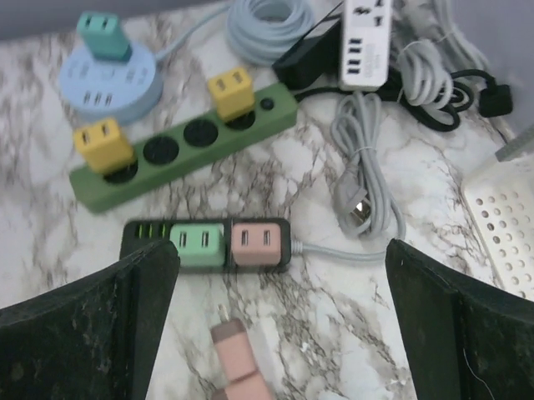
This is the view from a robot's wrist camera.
hey which is nearer the gripper tips, the round blue socket or the green plug located at (200, 242)?
(1) the green plug
(2) the round blue socket
1
How far does the TCP still need to travel forward to reach the level of the teal plug located at (104, 33)?
(1) 30.0 cm
(2) 42.6 cm
1
Tell me whether the jaws would still fall short of the pink plug located at (254, 242) once pushed 4 cm along their axis.
(1) No
(2) Yes
2
